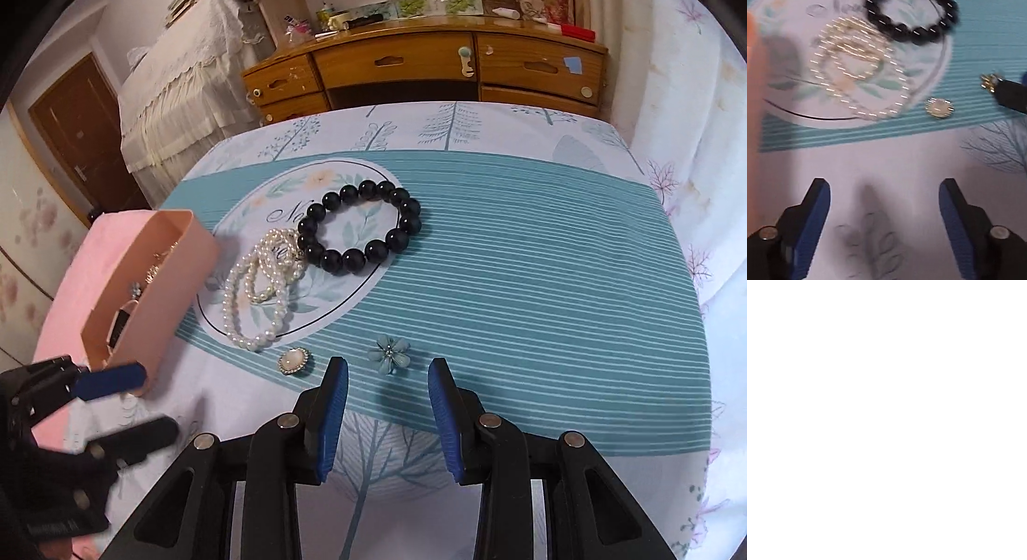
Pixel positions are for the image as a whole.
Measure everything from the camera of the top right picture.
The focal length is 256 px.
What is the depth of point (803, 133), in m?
0.173
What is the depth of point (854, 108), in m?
0.185
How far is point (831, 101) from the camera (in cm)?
18.6
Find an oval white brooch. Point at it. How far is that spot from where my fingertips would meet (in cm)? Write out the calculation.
Where the fingertips would meet: pixel (885, 180), depth ≈ 13.1 cm
Oval white brooch: pixel (938, 108), depth ≈ 18.8 cm
Ahead = object depth - fingertip depth = 18.8 - 13.1 = 5.7 cm
Right of the fingertips ≈ 3.9 cm
Down from the fingertips ≈ -3.9 cm
Total distance = √(ahead² + right² + down²) = √(5.7² + 3.9² + (-3.9)²) = 7.9 cm
